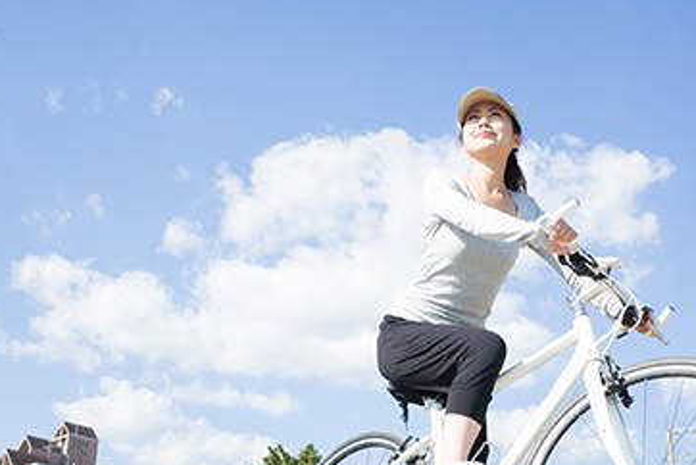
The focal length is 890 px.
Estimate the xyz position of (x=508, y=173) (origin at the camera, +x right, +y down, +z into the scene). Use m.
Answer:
(0.67, -0.24, 3.71)

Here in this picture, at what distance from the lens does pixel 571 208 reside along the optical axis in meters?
2.88

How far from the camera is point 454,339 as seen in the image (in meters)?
3.26

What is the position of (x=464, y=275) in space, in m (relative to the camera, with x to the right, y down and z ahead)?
(0.45, 0.17, 3.45)

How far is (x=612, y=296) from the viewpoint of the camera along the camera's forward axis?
3.11 m

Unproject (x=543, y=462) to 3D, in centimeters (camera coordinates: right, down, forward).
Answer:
(67, 79, 302)

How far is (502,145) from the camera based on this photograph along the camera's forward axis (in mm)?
3542

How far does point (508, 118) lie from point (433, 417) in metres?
1.22

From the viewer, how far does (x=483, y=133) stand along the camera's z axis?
3.54 m

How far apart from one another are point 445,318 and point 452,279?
0.50ft

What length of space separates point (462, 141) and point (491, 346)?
3.01 feet

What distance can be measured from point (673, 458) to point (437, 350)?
3.01 ft

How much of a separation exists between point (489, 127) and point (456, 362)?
3.12ft

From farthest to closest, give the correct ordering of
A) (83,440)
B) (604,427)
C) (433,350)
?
(83,440) > (433,350) > (604,427)

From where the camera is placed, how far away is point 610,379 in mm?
2912

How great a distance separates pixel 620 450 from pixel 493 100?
148 cm

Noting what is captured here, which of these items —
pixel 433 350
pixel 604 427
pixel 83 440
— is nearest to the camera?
pixel 604 427

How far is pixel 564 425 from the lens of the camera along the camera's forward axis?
9.95 feet

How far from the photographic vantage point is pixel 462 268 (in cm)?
344

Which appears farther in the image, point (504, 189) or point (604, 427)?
point (504, 189)

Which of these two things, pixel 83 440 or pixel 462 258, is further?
pixel 83 440

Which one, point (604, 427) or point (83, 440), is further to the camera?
point (83, 440)

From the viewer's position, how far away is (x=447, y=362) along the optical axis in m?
3.28
